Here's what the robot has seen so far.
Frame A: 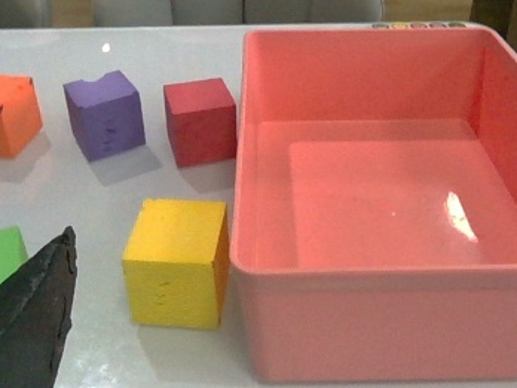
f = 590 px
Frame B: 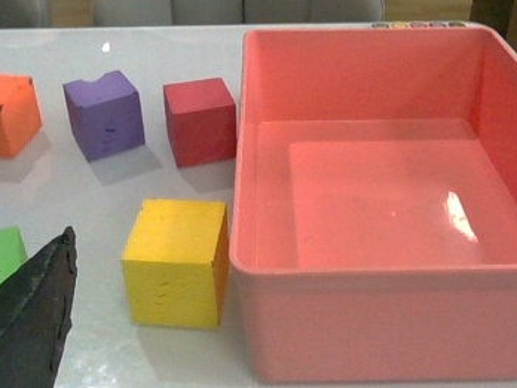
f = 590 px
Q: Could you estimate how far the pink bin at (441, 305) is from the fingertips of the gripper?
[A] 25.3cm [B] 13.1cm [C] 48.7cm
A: [A] 25.3cm
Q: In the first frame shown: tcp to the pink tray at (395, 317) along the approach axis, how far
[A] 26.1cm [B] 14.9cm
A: [B] 14.9cm
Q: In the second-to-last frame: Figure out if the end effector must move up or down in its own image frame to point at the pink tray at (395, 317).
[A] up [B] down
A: [B] down
